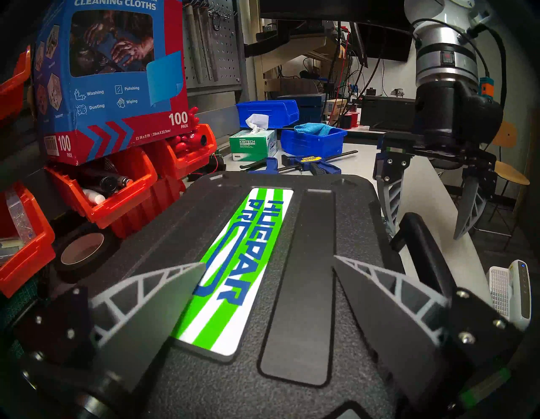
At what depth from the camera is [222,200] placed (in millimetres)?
186

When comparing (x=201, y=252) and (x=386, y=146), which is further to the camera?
(x=386, y=146)

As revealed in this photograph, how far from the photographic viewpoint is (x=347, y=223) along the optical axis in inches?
5.79

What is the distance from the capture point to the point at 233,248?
0.133 meters

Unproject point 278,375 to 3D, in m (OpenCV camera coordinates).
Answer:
(0.003, 0.063, 0.071)

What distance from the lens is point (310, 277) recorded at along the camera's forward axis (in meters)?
0.110

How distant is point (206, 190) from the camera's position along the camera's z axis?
20.3 centimetres

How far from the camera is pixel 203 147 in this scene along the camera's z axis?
13.66 inches

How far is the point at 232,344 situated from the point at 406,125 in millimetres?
1058

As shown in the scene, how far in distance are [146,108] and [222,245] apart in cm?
22.0

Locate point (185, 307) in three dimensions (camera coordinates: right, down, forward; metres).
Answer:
(-0.042, 0.048, 0.097)

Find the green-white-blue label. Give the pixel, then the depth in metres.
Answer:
(242, 263), 0.123 metres

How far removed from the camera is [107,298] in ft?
0.201

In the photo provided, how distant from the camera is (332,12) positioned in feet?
1.469

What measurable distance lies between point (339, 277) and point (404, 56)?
8.230 feet

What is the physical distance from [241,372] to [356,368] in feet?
0.146

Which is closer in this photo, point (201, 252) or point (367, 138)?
point (201, 252)

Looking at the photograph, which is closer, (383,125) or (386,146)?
(386,146)

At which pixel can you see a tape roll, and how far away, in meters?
[81, 252], 0.291 meters
